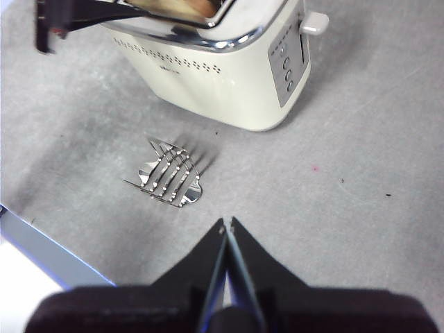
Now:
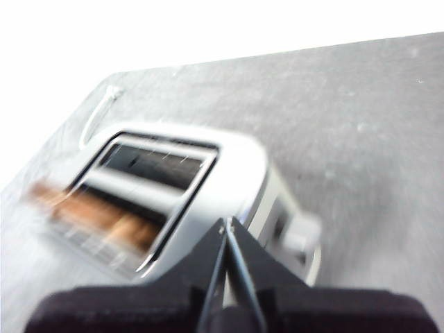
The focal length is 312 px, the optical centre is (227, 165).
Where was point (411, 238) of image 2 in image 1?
[372, 60]
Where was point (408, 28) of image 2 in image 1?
out of view
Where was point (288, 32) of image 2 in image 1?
out of view
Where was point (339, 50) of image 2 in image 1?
out of view
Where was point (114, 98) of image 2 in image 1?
out of view
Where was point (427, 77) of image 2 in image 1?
out of view
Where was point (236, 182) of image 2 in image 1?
out of view
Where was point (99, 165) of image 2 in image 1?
out of view
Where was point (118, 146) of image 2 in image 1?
out of view
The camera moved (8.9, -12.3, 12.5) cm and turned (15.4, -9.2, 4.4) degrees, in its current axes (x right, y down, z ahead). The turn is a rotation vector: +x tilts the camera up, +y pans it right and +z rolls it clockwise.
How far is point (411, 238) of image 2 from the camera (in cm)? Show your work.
Match in image 1: (372, 60)
Lens distortion: small
Without the rotation = (372, 60) rotated by (-15.4, 9.2, -4.4) degrees = (422, 130)
Disparity in y = 130 - 238 = -108 px
Pixels from centre = 130 - 165 = -35 px
Depth = (focal length × move down - pixels from centre × move ahead) / disparity = (312 × (-12.3) - (-35) × 12.5) / (-108) = (-3837.6 - (-437.5)) / (-108) = -3400.1 / (-108) = 31.5 cm
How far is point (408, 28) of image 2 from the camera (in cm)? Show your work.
Match in image 1: out of view, so can't triangulate
Depth by eye ≈ 48.7 cm
